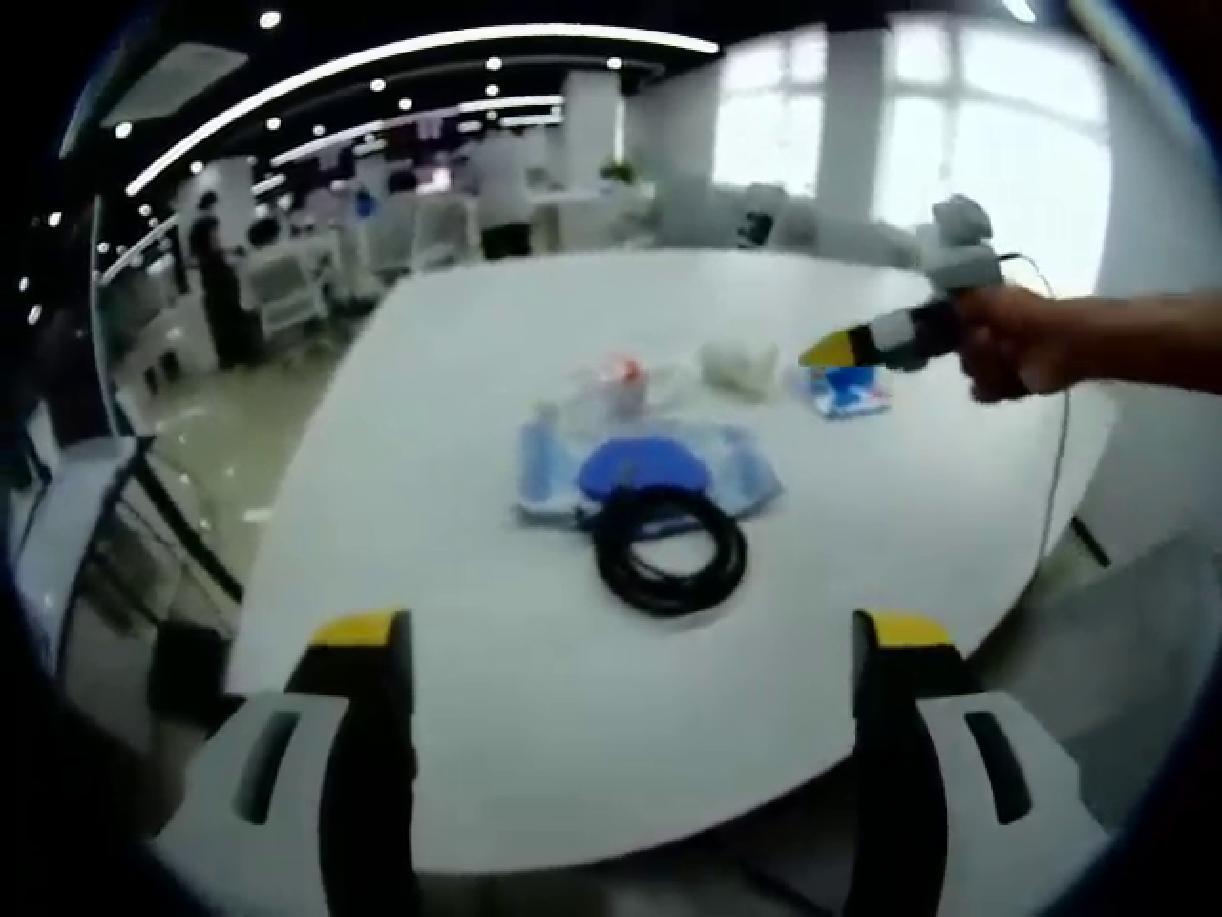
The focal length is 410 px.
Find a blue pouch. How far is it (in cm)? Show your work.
Pixel: (650, 469)
Edges: (579, 473), (699, 461)
Apparent span = √((699 − 579)² + (473 − 461)²) = 121 px
True span ≈ 10.5 cm
Depth = focal length × true span / apparent span = 410 × 10.5 / 121 = 35.6 cm
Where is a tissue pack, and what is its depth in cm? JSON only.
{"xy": [844, 394], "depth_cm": 46.2}
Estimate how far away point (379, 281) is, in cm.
193.2
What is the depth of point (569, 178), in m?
4.384
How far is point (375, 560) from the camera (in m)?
0.268
